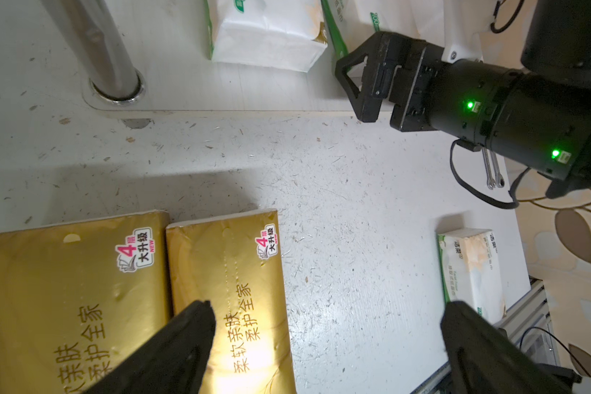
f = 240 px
### If the gripper slid straight sideways into the white pack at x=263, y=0, which side of the white pack, as the camera sees it, would not take the hit, right or left?
A. left
B. right
A.

### From the camera's perspective, if the gripper moves sideways to knock the white pack aside, is the gripper side farthest from the white pack its left or right?
A. left
B. right
B.

